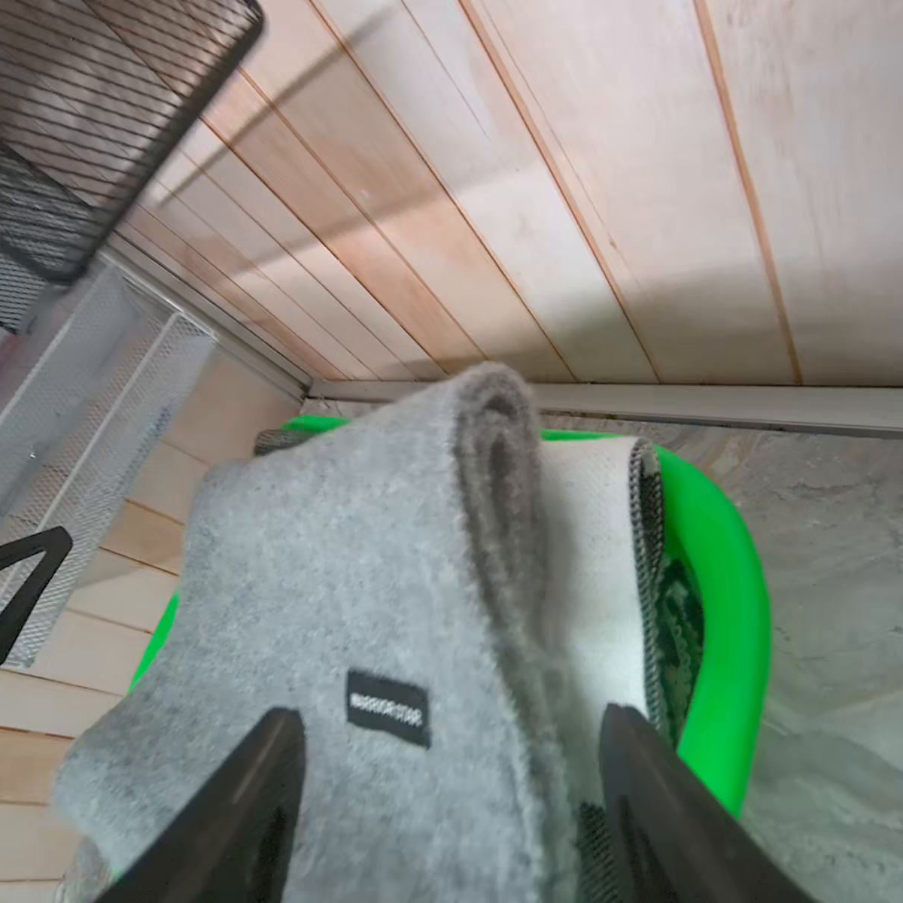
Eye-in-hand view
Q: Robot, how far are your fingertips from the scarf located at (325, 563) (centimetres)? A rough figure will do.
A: 14 centimetres
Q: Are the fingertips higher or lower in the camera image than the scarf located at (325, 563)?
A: lower
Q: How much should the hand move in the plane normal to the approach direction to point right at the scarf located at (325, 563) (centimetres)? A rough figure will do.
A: left by 6 centimetres and down by 5 centimetres
